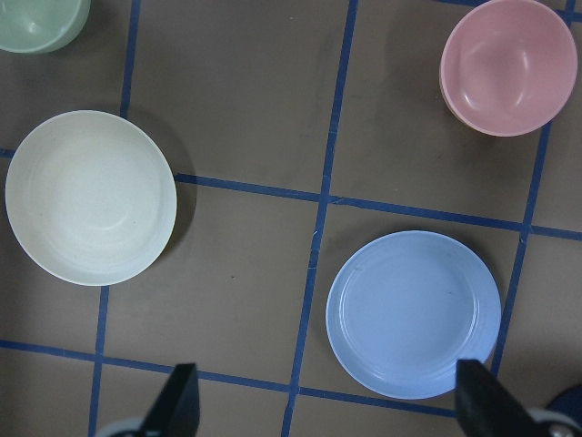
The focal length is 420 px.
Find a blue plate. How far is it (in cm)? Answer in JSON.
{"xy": [414, 314], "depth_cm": 51.1}
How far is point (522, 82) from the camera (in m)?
0.461
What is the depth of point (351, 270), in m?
0.500
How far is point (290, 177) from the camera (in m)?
0.500
